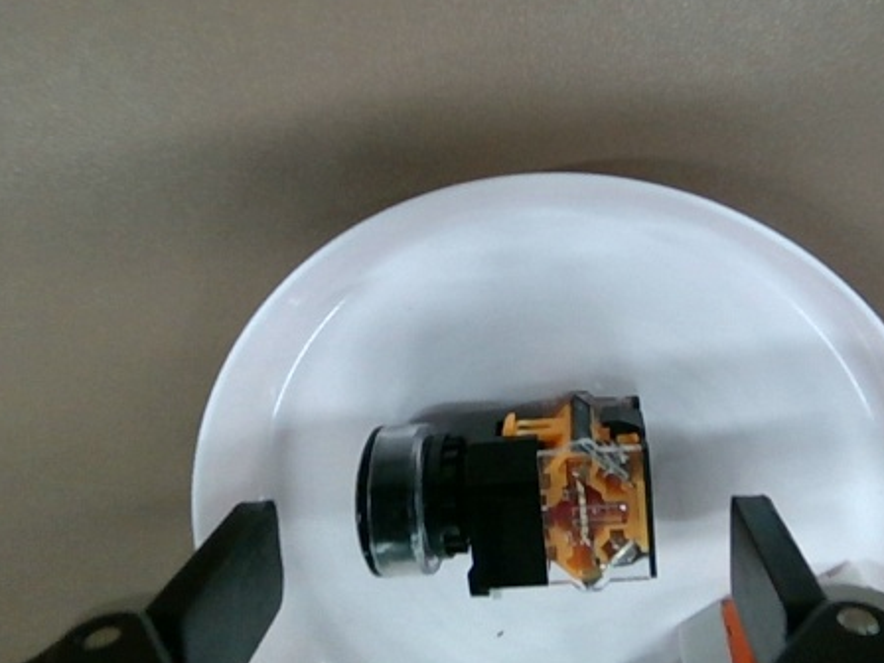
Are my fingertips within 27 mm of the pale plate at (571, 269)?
nope
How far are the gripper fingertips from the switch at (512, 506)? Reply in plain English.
Distance from the fingertips to the switch at (512, 506): 7 mm.
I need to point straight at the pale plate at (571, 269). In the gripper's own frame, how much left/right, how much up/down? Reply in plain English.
Go 15 mm right and 49 mm up.
